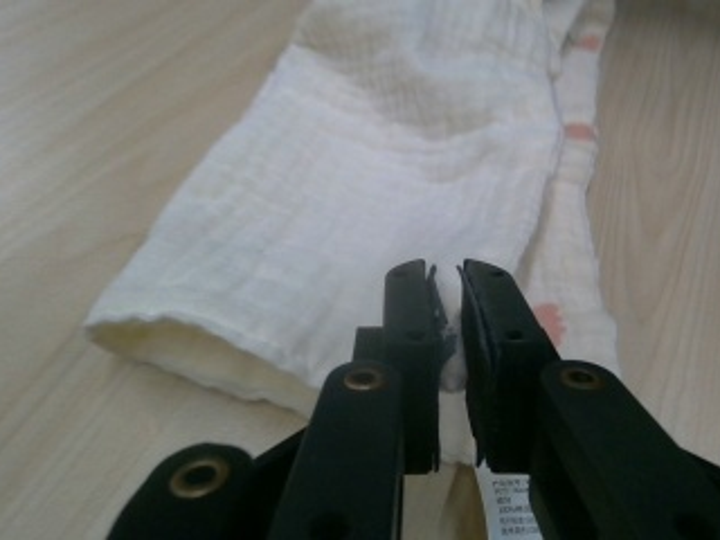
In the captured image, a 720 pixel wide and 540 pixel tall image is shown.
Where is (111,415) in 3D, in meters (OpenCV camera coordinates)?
(-0.067, 0.040, 0.138)

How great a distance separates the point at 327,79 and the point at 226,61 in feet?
0.178

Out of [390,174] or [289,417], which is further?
[390,174]

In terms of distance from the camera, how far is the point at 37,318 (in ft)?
0.497

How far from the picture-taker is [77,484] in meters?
0.128

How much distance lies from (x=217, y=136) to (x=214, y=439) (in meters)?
0.118

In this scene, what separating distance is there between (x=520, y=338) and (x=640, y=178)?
0.170 meters

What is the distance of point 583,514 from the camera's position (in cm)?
5.9

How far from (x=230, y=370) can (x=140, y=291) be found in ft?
0.111

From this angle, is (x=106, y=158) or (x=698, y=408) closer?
(x=698, y=408)

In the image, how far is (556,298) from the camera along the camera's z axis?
163 millimetres

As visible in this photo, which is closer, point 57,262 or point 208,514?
point 208,514

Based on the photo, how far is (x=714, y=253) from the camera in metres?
0.186

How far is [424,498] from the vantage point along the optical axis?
0.431ft

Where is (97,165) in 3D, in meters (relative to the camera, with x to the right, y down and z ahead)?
(-0.095, -0.038, 0.185)

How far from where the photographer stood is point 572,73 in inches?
9.45

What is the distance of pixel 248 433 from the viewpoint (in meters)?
0.137

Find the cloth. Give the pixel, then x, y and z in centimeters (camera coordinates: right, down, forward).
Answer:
(406, 145), at (1.8, -4.7, 18.5)
